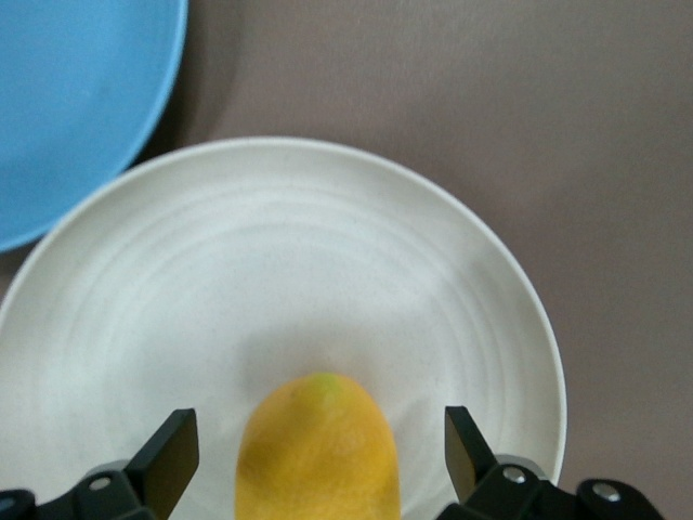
what is distance of the surface at (222, 192) to the camera
I need it in centimetres. It's about 16.2 cm away.
Find the depth of the lemon near (316, 449). I need it in centimetres. Estimated at 14.7 cm.
I need to know which is nearer the camera, the surface at (200, 34) or the surface at (602, 498). Pretty sure it's the surface at (602, 498).
Depth estimate for the surface at (128, 37), please. I need it in centimetres. Its depth is about 15.4 cm.
I'd like the distance from the camera to the surface at (264, 438). I need it in centimetres. Roughly 15.5 cm.
